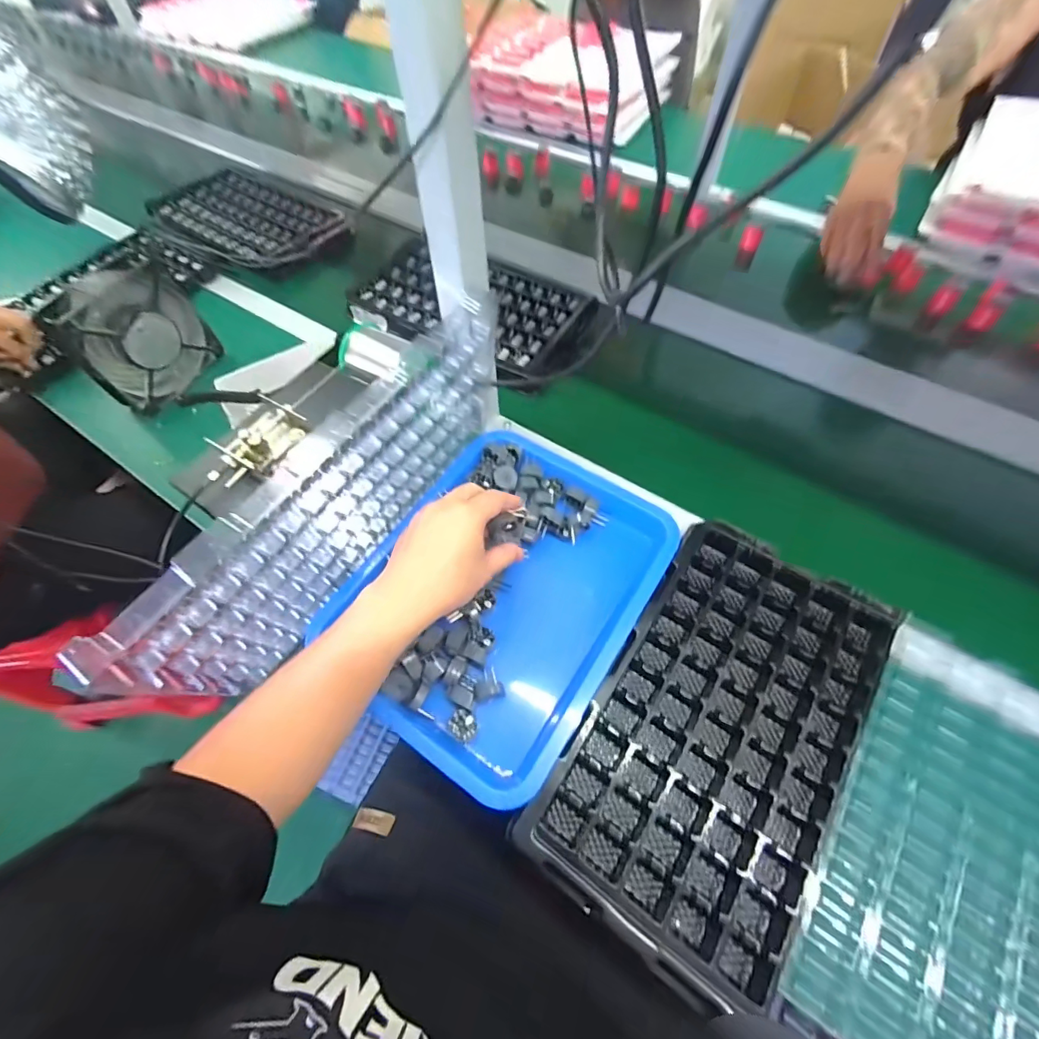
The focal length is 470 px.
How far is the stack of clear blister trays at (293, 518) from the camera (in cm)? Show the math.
Opposite edges: (68, 689), (494, 306)
Real span ≈ 50.7 cm
Span in pixels = √((494 − 68)² + (689 − 306)²) = 573 px
Depth = focal length × real span ÷ span in pixels = 470 × 50.7 ÷ 573 = 41.6 cm
